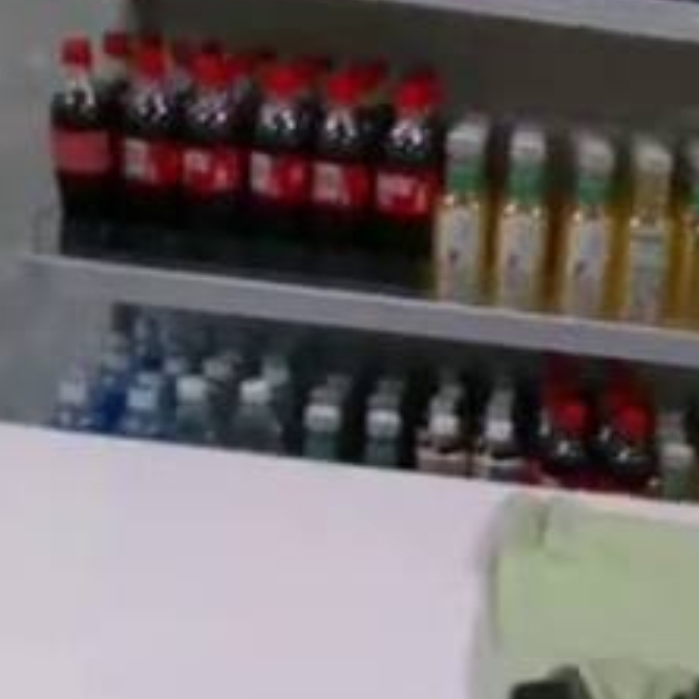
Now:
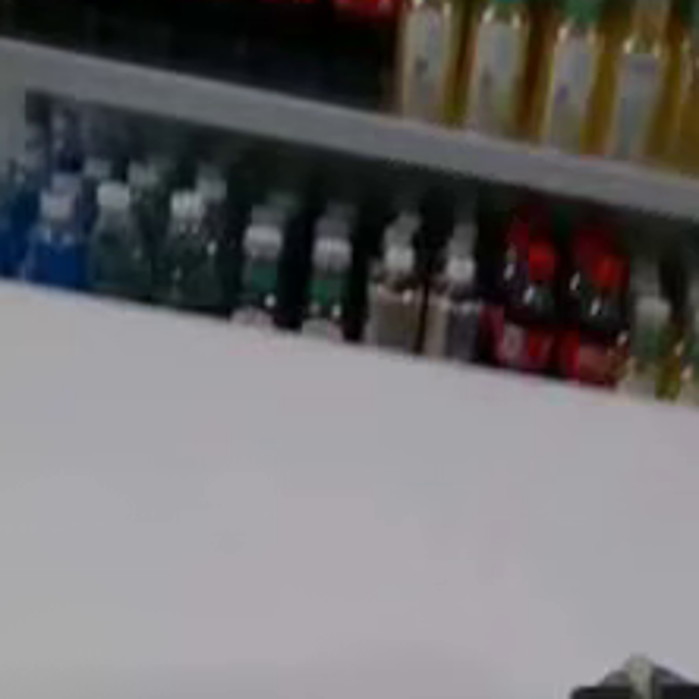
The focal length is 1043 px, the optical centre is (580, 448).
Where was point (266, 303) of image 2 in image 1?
hidden
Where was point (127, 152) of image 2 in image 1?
[201, 350]
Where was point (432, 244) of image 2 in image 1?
[474, 409]
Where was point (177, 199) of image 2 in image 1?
[246, 386]
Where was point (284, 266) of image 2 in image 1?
[342, 437]
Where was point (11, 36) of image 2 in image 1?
[107, 260]
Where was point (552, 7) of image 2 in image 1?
[566, 196]
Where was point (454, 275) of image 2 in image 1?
[494, 435]
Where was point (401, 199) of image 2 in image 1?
[443, 372]
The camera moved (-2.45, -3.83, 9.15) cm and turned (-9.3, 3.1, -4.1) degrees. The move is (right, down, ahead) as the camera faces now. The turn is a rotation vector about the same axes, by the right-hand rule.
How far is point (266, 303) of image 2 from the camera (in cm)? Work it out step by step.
Same point in image 1: hidden, so can't triangulate
Depth by eye ≈ 116.0 cm
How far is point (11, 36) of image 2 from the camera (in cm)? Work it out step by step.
Same point in image 1: (107, 260)
Lens distortion: too large to triangulate
Depth by eye ≈ 101.5 cm
